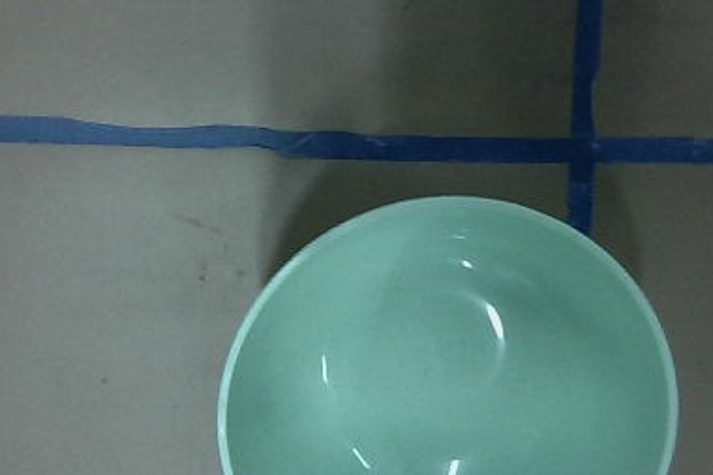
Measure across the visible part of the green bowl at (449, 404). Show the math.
Real span: about 14.8 cm
Opposite edges: (218, 413), (676, 413)
Apparent span = 676 - 218 = 458 px
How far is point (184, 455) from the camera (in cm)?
35.2
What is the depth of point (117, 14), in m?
0.313
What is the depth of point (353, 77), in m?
0.325
